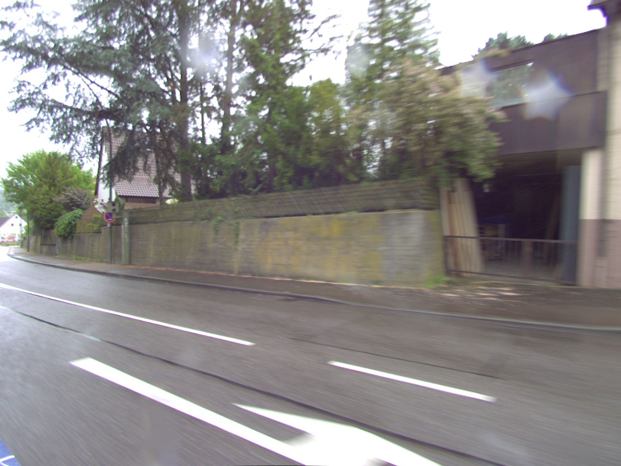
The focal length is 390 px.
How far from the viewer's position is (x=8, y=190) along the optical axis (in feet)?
109

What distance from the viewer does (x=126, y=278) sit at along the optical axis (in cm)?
1447

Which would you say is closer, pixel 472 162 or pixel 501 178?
pixel 472 162

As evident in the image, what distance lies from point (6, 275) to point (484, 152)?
1851 cm

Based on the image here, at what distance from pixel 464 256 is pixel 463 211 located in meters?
1.26

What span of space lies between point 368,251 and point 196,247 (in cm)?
765

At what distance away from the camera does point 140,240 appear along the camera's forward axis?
1817cm

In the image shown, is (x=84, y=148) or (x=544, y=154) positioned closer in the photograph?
(x=544, y=154)

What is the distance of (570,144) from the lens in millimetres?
9476

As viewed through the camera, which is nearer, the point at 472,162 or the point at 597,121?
the point at 597,121

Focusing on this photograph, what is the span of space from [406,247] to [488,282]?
2.26 m

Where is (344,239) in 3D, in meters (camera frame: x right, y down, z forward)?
(0.97, 0.17, 11.34)

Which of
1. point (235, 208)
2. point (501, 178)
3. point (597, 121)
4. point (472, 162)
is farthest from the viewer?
point (501, 178)

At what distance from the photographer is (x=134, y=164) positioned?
19.9 metres

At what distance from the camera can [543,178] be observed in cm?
1662

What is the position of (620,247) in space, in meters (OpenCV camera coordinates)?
(6.78, 0.30, 9.04)

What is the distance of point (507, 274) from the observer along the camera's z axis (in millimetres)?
10507

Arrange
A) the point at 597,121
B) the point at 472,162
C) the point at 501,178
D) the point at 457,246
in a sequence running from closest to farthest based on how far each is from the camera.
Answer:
the point at 597,121, the point at 472,162, the point at 457,246, the point at 501,178

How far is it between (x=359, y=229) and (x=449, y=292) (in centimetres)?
288

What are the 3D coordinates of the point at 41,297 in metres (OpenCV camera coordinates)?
(-6.99, 1.62, 9.58)

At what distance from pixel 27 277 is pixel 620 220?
19086mm

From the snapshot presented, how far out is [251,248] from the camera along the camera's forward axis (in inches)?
532

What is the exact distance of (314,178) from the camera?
1328 cm
